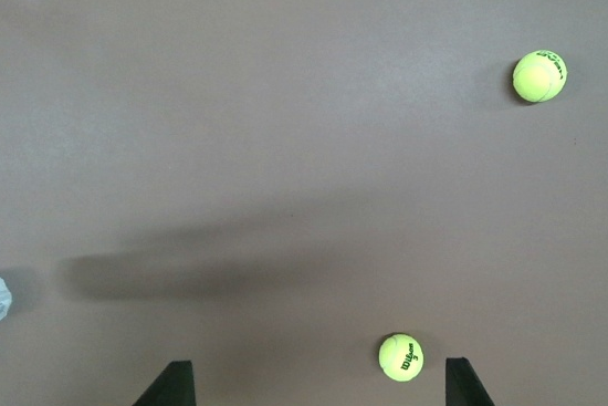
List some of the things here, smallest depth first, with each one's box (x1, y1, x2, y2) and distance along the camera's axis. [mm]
- yellow tennis ball: [513, 50, 567, 102], 556 mm
- yellow tennis ball: [379, 333, 423, 382], 638 mm

